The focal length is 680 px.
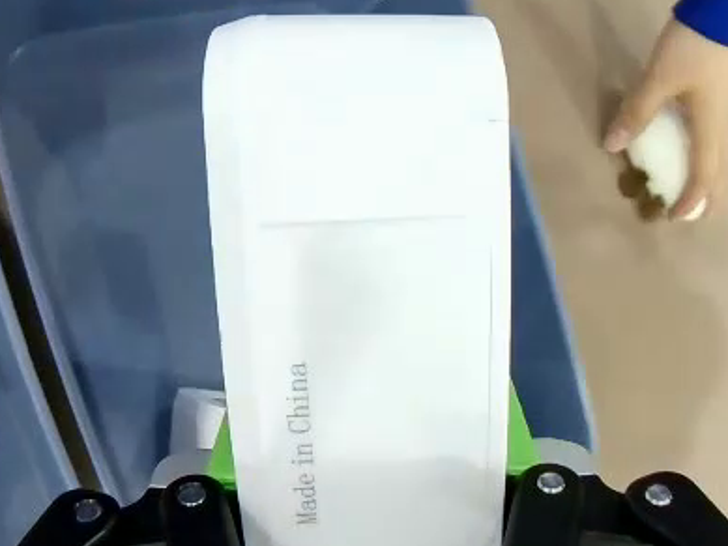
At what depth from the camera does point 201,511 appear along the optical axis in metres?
0.098

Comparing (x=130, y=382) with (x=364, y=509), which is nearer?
(x=364, y=509)

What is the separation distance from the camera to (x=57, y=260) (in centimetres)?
25.7

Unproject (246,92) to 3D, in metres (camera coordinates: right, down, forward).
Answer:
(-0.016, -0.025, 0.091)

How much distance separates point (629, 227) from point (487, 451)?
404mm

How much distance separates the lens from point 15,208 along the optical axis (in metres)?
0.174

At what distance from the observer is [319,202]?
9.5cm

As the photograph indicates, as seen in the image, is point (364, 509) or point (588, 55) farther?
point (588, 55)

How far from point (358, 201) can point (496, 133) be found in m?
0.022

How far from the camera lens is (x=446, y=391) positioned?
103mm

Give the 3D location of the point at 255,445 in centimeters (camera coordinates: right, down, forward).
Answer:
(-1.7, 2.7, 10.2)

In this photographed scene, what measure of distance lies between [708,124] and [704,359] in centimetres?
20.3

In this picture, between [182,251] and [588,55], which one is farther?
[588,55]

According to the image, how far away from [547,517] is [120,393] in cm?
21.4

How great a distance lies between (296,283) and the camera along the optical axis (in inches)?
3.82

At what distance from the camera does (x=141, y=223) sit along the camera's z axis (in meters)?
0.279

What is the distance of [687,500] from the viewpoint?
101 millimetres

